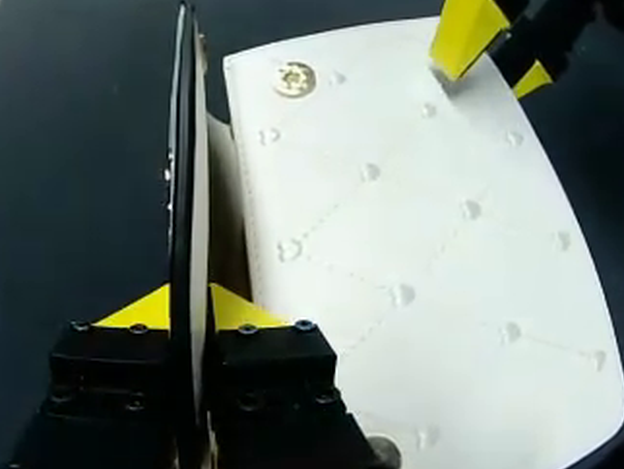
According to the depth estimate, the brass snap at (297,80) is 18.8 centimetres from the camera.
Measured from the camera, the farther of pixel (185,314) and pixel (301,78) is pixel (301,78).
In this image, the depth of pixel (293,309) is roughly 13.9 centimetres.
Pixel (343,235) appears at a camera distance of 15.6 centimetres.
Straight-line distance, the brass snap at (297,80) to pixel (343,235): 8.2 centimetres.
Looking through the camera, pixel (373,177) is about 16.7 centimetres away.
